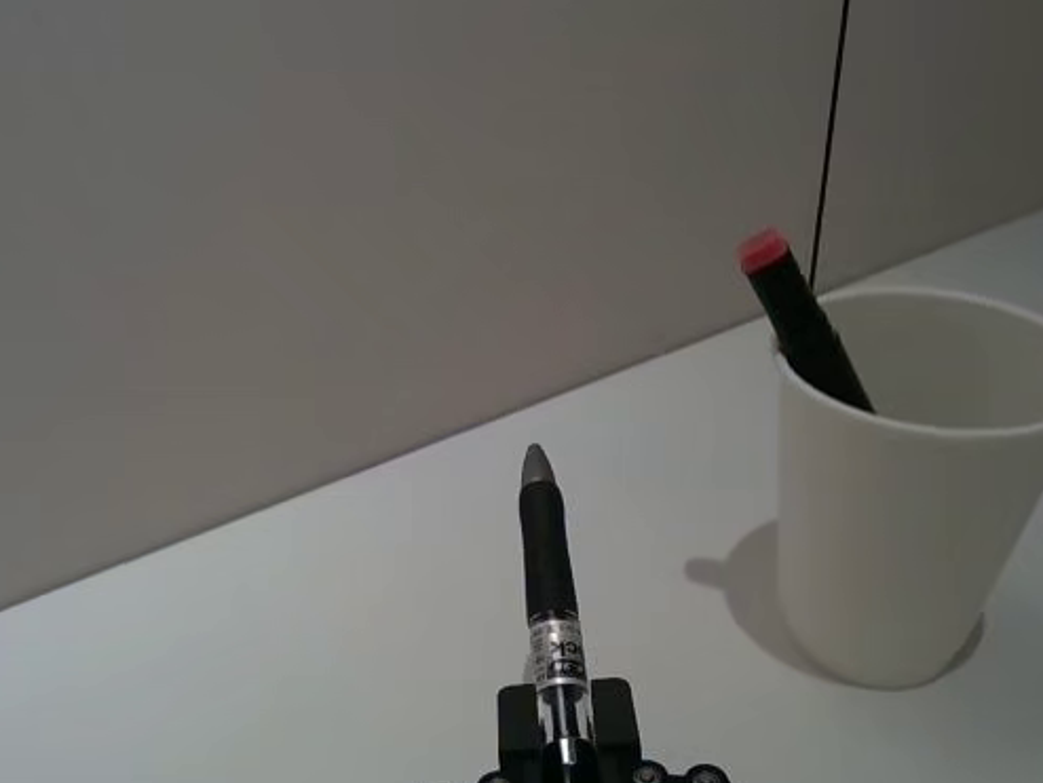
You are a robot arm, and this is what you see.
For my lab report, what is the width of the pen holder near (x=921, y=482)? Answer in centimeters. 7.9
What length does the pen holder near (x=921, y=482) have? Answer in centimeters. 12.5
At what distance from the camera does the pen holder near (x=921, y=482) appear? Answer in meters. 0.219
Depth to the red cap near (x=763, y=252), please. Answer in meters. 0.223
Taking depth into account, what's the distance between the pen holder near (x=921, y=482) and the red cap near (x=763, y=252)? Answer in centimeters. 7.4
